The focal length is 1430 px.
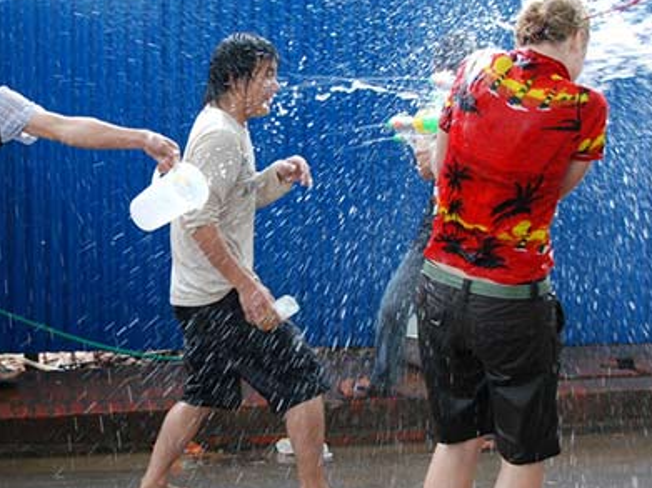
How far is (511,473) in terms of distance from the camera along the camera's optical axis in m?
4.09

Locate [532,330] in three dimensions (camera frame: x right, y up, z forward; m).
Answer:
(0.58, -0.24, 4.07)

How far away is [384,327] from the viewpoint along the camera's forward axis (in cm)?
691

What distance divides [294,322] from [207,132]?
2909 millimetres

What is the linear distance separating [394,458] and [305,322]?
1673 mm

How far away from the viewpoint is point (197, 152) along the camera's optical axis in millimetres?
5287

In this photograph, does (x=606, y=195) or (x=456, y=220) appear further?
(x=606, y=195)

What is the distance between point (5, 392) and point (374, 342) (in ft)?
6.43

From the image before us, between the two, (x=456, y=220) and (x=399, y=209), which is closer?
(x=456, y=220)

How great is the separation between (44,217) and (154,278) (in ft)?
2.31

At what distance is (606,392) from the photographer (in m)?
7.25

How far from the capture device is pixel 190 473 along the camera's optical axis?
6.35 m

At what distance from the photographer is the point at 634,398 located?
7.28 m

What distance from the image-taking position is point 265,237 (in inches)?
317

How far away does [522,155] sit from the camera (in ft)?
13.2

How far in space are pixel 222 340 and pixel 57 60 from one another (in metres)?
2.88

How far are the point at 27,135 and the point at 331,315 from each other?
3.61 m

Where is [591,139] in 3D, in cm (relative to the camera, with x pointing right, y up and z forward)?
(73, 29, 404)

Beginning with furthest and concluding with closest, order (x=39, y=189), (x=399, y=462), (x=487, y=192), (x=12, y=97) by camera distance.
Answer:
(x=39, y=189) > (x=399, y=462) > (x=12, y=97) > (x=487, y=192)

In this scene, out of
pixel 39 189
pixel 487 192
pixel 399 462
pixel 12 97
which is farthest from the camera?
pixel 39 189

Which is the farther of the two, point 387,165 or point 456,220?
point 387,165

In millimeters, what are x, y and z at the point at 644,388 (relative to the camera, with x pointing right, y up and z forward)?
(1594, -729, 7319)

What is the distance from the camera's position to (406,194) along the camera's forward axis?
26.6ft
